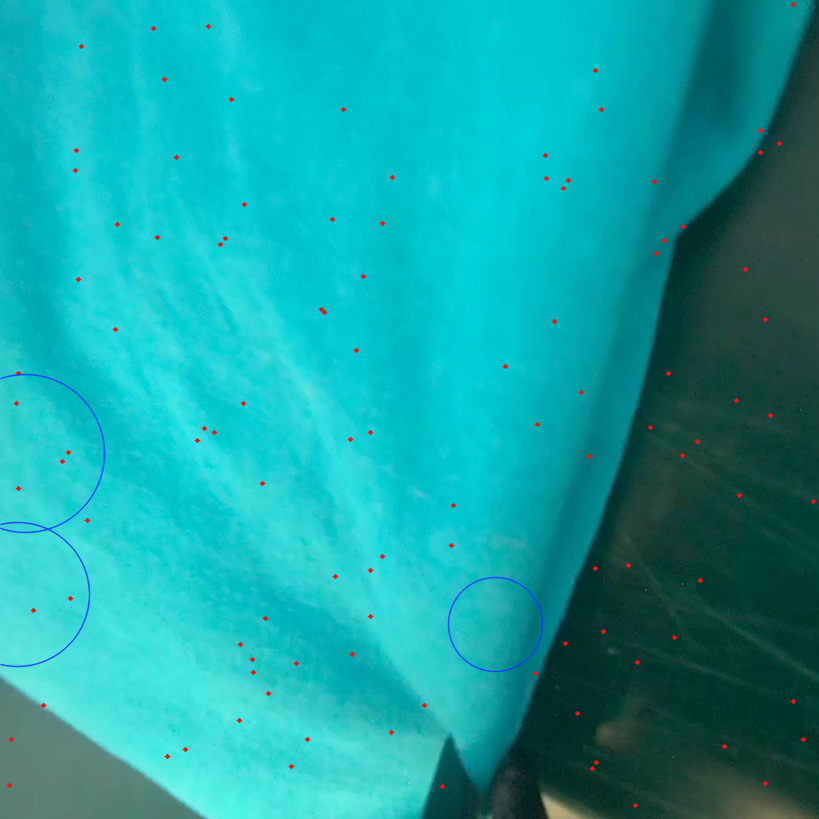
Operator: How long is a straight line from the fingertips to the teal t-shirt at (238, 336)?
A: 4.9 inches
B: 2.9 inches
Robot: B: 2.9 inches
